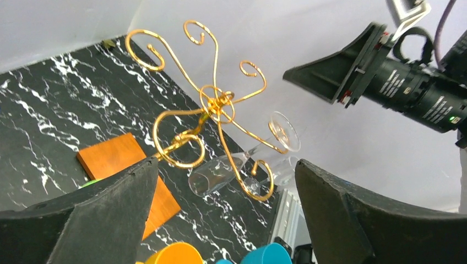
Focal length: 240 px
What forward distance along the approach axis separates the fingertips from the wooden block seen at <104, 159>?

Measured along the approach axis, the fingertips are short of the wooden block seen at <104, 159> by 186 mm.

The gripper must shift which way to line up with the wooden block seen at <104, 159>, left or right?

The wooden block seen at <104, 159> lies to the gripper's left.

